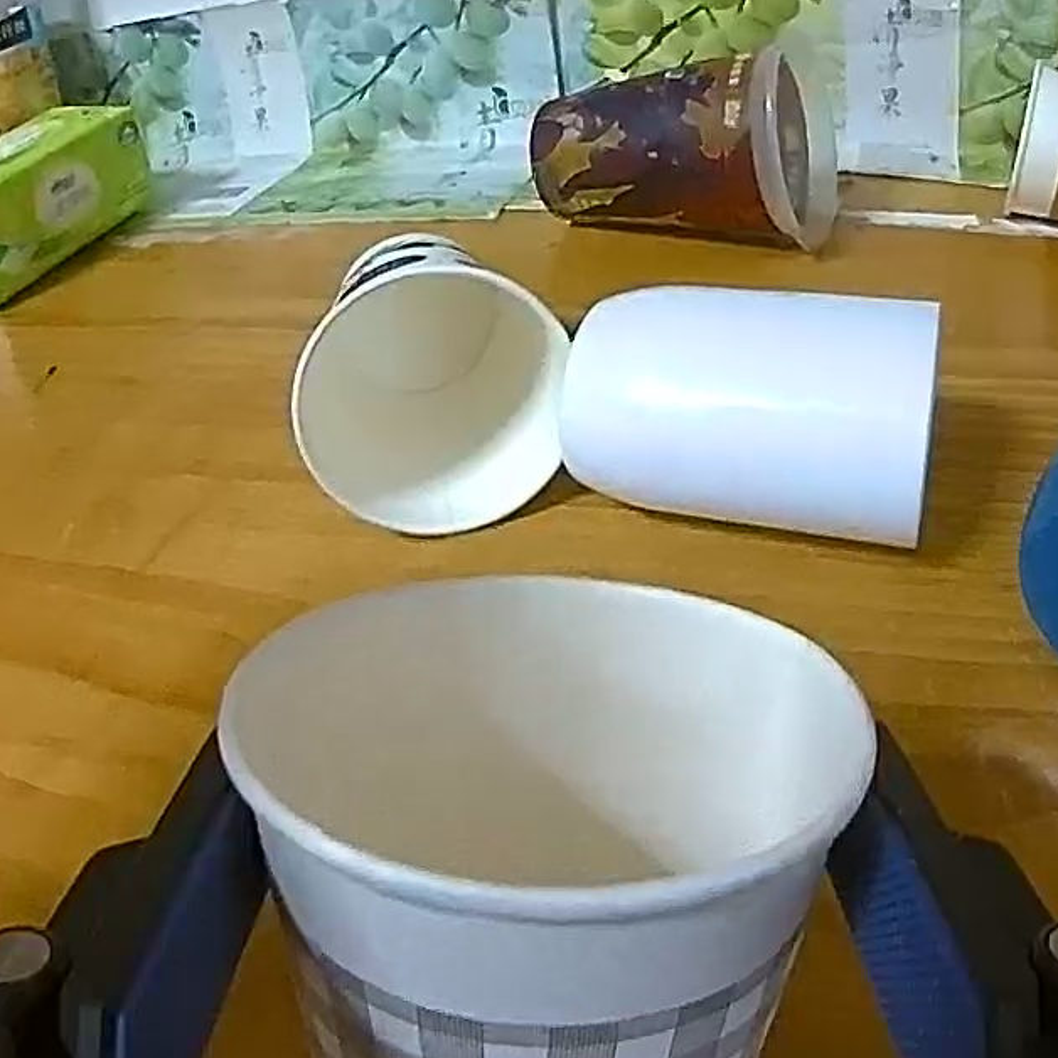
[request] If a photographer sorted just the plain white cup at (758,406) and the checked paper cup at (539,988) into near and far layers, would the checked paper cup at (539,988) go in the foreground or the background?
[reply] the foreground
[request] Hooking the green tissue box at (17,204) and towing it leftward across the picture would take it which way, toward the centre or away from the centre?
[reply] away from the centre
